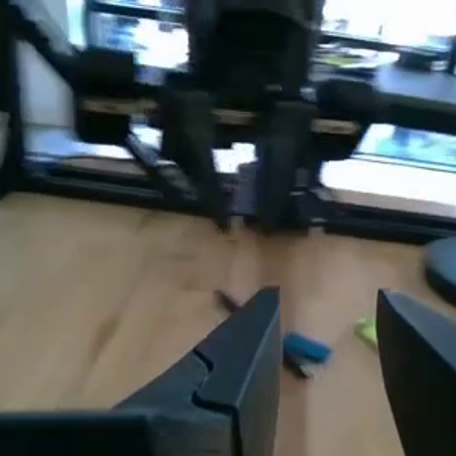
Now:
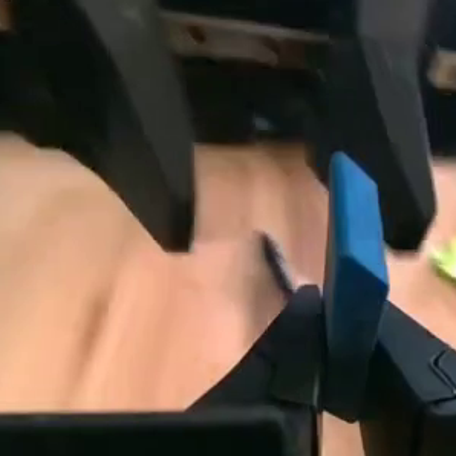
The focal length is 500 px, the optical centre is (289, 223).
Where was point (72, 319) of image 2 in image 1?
[89, 329]
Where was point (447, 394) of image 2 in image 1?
on the gripper
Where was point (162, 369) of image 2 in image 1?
[147, 369]
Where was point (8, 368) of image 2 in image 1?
[42, 354]
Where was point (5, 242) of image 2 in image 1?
[48, 273]
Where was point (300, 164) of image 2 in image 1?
[277, 245]
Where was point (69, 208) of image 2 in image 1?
[97, 256]
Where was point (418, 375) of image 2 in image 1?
on the gripper
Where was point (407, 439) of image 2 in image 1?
on the gripper
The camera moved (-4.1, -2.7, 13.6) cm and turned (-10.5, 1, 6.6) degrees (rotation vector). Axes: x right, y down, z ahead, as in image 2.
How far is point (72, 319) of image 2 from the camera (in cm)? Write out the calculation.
Match in image 1: (89, 329)
Lens distortion: small
With the camera's turn undone = (89, 329) rotated by (10.5, -1, -6.6) degrees = (92, 259)
Shift in y = 259 - 319 = -60 px
Pixels from centre = 259 - 223 = 36 px
Depth = (focal length * move down - pixels from centre * move ahead) / shift = (500 * (-2.7) - 36 * 13.6) / (-60) = (-1350 - 489.6) / (-60) = -1839.6 / (-60) = 30.7 cm
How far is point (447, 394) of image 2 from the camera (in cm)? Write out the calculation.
Match in image 1: it moves with the camera, so can't triangulate
Estimated depth: about 6.2 cm
